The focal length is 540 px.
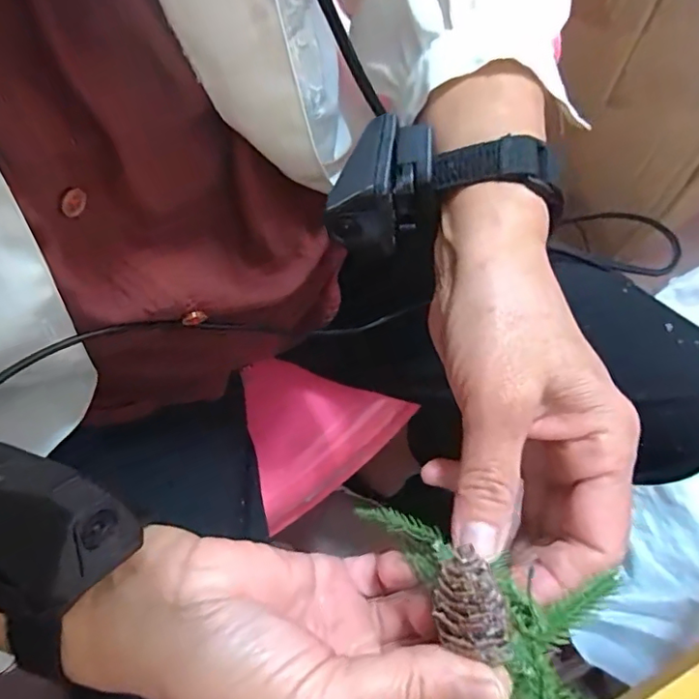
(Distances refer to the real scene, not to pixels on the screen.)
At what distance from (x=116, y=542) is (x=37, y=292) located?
122mm

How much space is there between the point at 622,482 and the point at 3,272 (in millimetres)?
240

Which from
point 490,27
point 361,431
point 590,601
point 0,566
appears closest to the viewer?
point 0,566

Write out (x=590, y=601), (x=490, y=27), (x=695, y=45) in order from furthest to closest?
(x=695, y=45) → (x=490, y=27) → (x=590, y=601)

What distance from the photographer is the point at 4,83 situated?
0.623 feet

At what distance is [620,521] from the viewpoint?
0.190 metres

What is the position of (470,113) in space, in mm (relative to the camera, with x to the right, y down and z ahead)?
(53, -104, 254)

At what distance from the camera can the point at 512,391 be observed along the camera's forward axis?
7.41 inches

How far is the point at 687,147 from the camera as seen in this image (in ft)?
2.191

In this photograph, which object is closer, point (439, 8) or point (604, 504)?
point (604, 504)

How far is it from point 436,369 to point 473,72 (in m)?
0.236

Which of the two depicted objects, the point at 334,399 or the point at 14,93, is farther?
the point at 334,399

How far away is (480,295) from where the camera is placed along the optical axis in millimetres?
202

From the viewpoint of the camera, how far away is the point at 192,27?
19.4 centimetres

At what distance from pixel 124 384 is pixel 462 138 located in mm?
218

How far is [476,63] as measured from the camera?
0.256 metres

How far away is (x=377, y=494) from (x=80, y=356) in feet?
1.552

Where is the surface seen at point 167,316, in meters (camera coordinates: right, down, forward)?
(-0.086, -0.015, 0.253)

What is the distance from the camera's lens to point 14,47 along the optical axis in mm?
185

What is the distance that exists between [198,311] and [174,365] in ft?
0.210

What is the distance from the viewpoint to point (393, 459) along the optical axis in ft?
2.173

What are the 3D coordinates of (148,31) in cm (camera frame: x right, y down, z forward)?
(-7.0, -11.0, 19.2)

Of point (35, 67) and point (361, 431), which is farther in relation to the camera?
point (361, 431)
